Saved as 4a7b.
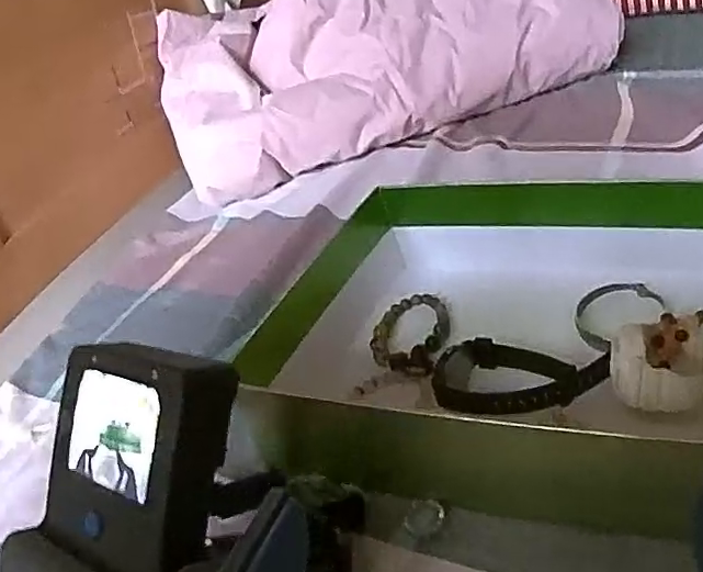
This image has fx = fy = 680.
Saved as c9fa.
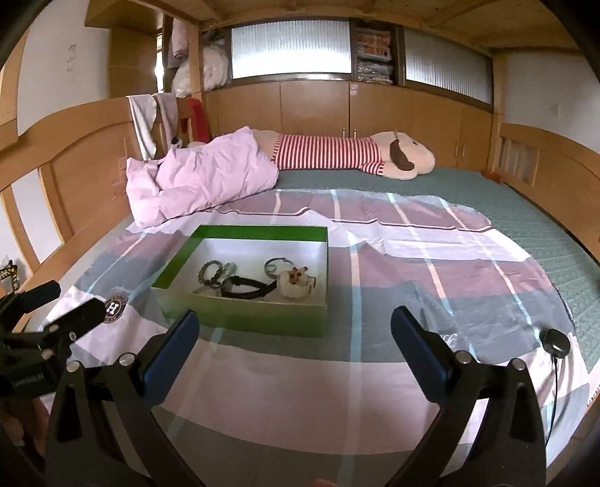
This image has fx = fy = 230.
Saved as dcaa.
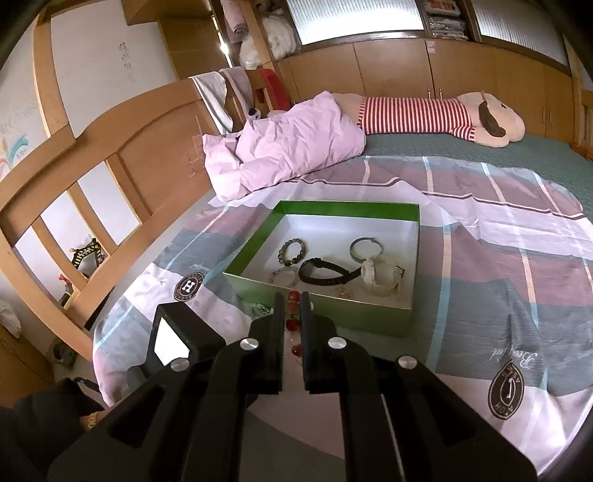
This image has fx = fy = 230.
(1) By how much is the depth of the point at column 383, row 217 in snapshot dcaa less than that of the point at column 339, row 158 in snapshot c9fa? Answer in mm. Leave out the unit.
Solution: 647
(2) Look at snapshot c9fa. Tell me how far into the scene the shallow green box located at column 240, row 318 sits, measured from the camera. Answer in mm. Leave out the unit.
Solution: 310
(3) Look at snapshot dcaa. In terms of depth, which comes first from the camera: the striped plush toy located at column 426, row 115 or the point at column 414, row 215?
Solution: point at column 414, row 215
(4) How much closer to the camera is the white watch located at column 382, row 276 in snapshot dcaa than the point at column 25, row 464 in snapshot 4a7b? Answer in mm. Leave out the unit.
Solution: 182
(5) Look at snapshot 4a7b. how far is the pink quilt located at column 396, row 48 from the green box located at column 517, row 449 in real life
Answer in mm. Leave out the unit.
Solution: 543
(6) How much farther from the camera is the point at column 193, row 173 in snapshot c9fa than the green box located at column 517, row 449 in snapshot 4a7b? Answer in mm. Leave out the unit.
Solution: 410
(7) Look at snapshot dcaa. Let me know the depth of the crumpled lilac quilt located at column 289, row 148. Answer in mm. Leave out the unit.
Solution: 663
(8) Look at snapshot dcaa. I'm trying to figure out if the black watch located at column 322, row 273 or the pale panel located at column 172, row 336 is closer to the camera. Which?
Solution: pale panel
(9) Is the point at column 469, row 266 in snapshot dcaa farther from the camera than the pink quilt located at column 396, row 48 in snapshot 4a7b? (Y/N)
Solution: N
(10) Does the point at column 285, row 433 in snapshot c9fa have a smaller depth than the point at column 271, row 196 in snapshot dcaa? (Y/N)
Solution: Y
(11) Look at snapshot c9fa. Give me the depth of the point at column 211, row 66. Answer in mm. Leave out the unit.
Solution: 962
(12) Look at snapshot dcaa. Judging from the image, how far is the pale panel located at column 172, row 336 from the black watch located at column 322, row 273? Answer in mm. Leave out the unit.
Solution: 261
